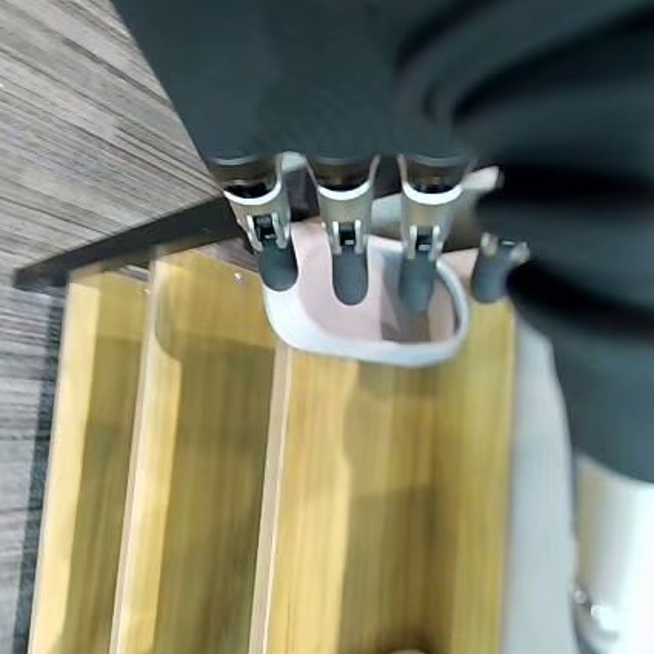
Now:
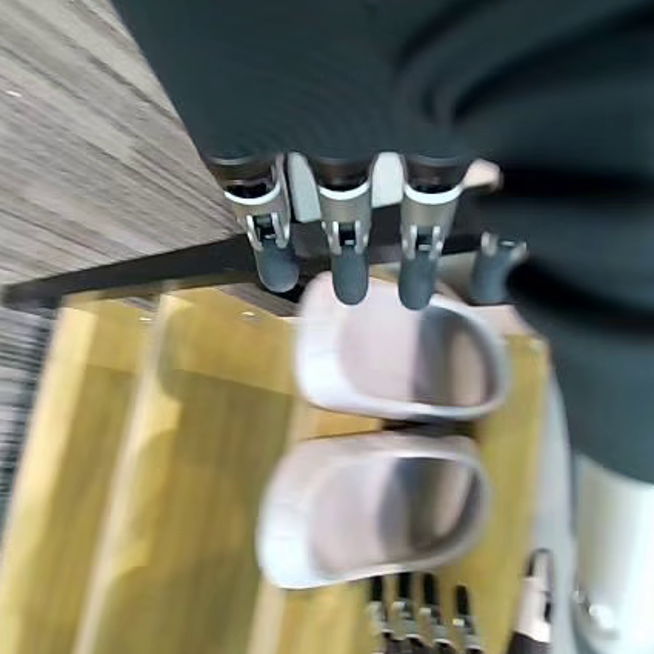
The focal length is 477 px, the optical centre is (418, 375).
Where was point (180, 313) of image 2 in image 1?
[173, 276]
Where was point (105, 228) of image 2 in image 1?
[100, 207]
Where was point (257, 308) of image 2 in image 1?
[245, 270]
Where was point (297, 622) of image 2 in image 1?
[295, 536]
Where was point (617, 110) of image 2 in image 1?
on the gripper
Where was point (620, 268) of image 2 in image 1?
on the gripper
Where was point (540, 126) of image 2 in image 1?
on the gripper
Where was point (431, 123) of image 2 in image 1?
on the gripper
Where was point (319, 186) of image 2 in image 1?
on the gripper
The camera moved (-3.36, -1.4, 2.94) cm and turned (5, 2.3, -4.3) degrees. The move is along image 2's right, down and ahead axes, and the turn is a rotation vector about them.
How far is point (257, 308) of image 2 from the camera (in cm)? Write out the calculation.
In image 1: (245, 270)
Lens distortion: small
Corrected for the turn = (245, 270) rotated by (-5, -2.3, 4.3) degrees = (233, 298)
Shift in x = 233 - 257 = -24 px
Pixels from centre = 233 - 418 = -185 px
Depth = (focal length * move right - pixels from centre * move ahead) / shift = (477 * (-3.36) - (-185) * 2.94) / (-24) = (-1602.72 - (-543.9)) / (-24) = -1058.82 / (-24) = 44.1 cm
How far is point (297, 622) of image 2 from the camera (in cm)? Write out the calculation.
In image 1: (295, 536)
Lens distortion: small
Corrected for the turn = (295, 536) rotated by (-5, -2.3, 4.3) degrees = (256, 575)
Shift in y = 575 - 622 = -47 px
Pixels from centre = 575 - 375 = 200 px
Depth = (focal length * move down - pixels from centre * move ahead) / shift = (477 * (-1.4) - 200 * 2.94) / (-47) = (-667.8 - 588) / (-47) = -1255.8 / (-47) = 26.7 cm
